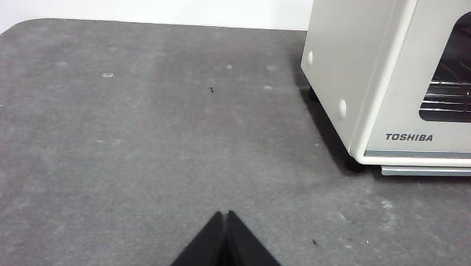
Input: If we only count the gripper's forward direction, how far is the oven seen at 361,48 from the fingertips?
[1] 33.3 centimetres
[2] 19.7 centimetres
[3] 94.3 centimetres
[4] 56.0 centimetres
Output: [2]
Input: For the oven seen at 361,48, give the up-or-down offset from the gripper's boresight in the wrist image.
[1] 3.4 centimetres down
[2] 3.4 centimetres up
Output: [2]
